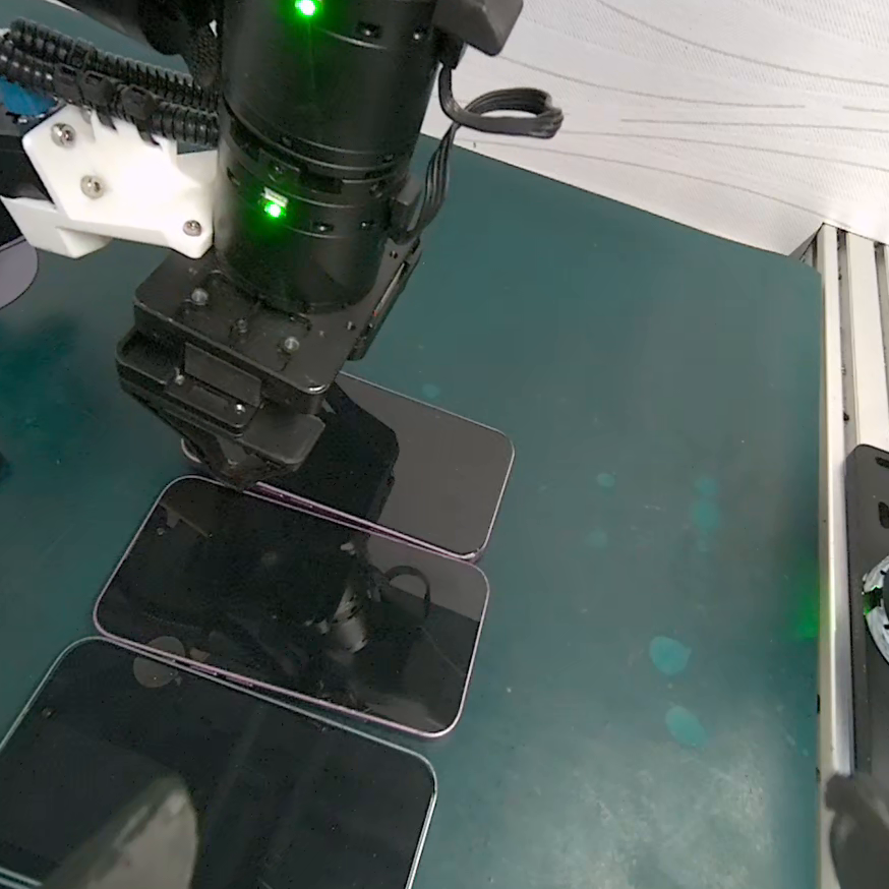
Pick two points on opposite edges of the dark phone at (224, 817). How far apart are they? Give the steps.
Physical size ≈ 14.7 cm
Endpoints: (8, 736), (409, 887)
Size in pixels = √((409 - 8)² + (887 - 736)²) = 428 px
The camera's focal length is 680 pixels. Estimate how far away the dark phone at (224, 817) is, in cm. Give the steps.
Distance = focal length · physical size / size in pixels = 680 · 14.7 / 428 = 23.4 cm
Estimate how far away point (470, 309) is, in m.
0.403
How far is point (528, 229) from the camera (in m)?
0.455
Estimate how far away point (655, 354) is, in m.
0.410
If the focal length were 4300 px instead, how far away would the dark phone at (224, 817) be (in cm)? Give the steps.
Distance = focal length · physical size / size in pixels = 4300 · 14.7 / 428 = 147.7 cm
